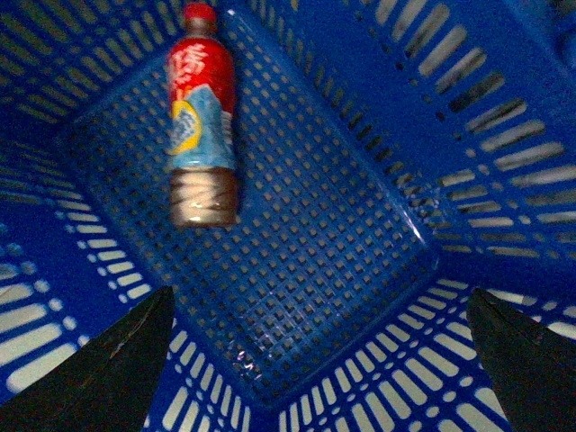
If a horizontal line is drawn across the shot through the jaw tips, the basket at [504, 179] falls above it.
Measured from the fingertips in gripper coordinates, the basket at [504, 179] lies 0.138 m to the right, 0.027 m down and 0.147 m forward.
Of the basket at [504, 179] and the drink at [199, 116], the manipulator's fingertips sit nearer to the basket.
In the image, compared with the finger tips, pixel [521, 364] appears lower.
